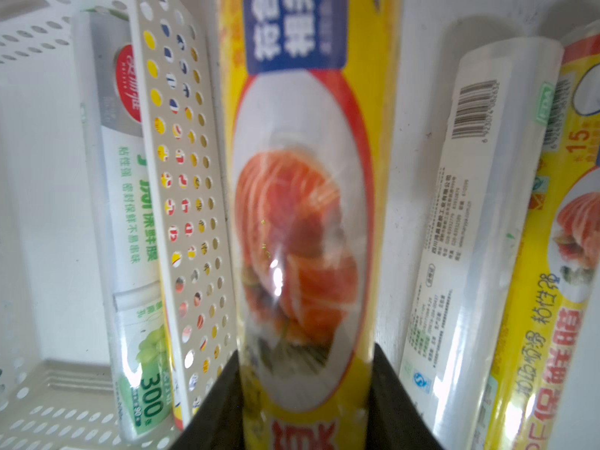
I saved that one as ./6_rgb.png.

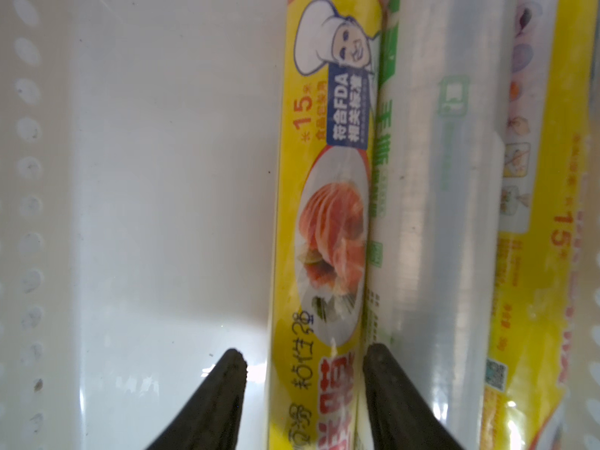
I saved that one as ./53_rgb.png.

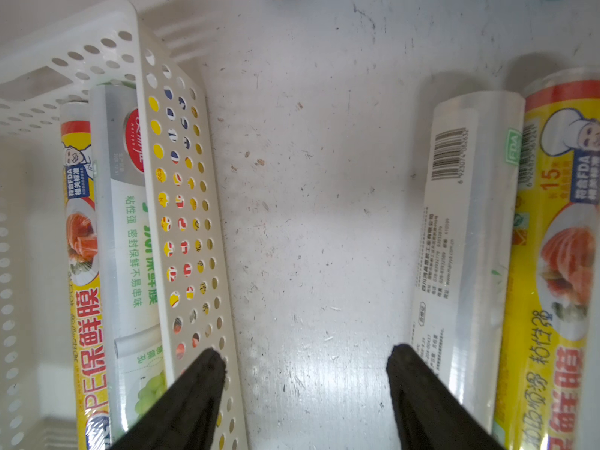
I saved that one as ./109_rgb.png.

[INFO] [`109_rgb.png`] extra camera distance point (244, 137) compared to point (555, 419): 0.081 m
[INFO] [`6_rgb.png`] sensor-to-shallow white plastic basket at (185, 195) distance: 0.160 m
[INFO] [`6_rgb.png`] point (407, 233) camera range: 0.188 m
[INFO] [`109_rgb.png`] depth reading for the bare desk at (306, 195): 0.206 m
